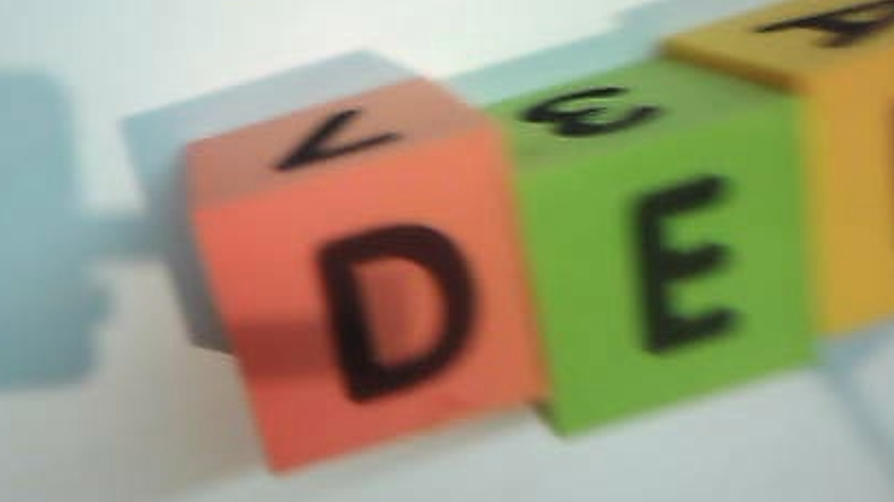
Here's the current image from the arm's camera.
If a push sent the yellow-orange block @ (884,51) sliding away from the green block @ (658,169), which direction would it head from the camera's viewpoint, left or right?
right
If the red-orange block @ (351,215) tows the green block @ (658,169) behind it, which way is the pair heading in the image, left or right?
left
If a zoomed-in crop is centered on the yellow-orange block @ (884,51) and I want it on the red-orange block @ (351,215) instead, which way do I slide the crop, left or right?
left
